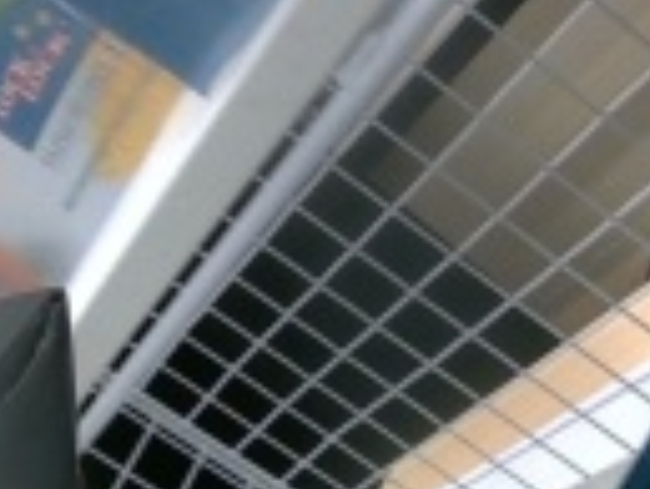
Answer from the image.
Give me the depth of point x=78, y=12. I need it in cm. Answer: ~18.2 cm.
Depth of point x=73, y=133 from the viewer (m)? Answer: ~0.192 m.
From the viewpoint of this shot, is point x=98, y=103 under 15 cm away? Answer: No.
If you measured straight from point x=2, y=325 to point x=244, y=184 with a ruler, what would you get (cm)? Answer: ~6.9 cm.
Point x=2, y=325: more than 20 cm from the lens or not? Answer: No.
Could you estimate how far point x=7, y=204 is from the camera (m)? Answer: ~0.209 m.
